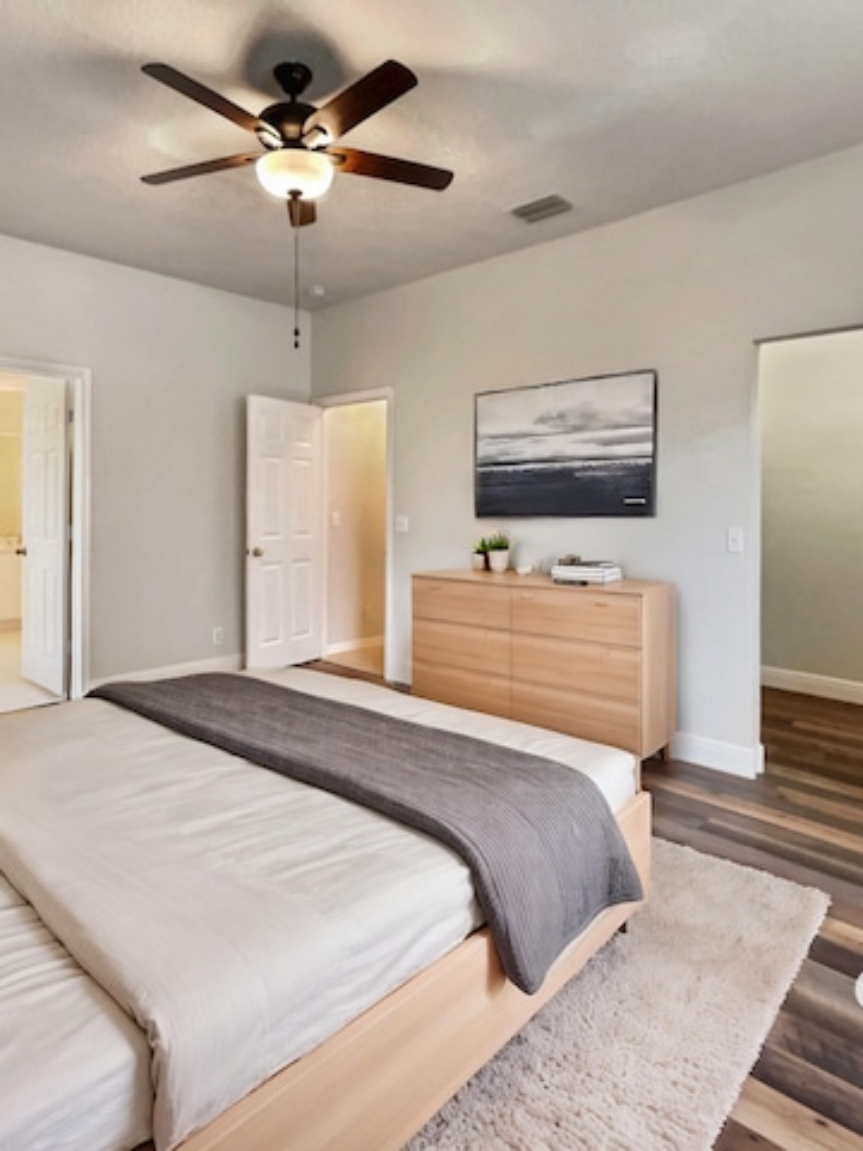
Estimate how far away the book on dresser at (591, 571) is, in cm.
365.8
